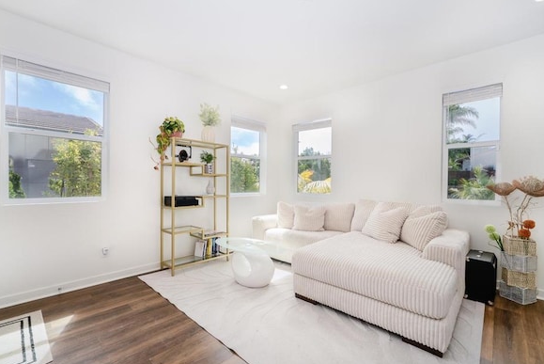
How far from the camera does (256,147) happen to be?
4.66 metres

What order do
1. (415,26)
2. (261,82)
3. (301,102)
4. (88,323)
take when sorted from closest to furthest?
1. (88,323)
2. (415,26)
3. (261,82)
4. (301,102)

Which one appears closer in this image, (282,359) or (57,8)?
(282,359)

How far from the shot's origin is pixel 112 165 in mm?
2890

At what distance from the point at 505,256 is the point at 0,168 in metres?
4.79

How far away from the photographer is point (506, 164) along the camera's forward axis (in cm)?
279

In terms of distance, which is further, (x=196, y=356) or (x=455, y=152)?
(x=455, y=152)

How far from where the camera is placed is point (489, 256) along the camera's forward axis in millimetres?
2595

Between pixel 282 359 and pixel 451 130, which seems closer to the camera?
pixel 282 359

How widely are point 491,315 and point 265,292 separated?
6.54 feet

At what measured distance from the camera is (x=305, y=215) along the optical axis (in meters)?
3.75

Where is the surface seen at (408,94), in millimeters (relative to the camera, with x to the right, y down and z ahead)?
(1794, -1151, 3452)

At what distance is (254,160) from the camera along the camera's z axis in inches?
182

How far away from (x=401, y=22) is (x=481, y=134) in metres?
1.64

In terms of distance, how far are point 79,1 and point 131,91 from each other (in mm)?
1011

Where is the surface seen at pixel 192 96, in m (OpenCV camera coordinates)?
(-1.12, -1.19, 3.61)

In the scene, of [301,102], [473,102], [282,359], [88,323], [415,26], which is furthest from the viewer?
[301,102]

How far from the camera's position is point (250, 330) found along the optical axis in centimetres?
194

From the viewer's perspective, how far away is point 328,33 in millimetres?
2573

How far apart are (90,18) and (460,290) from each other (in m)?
4.09

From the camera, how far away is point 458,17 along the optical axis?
7.59 ft

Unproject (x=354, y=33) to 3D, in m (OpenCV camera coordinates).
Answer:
(0.81, -1.46, 2.57)

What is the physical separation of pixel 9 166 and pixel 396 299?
3470mm
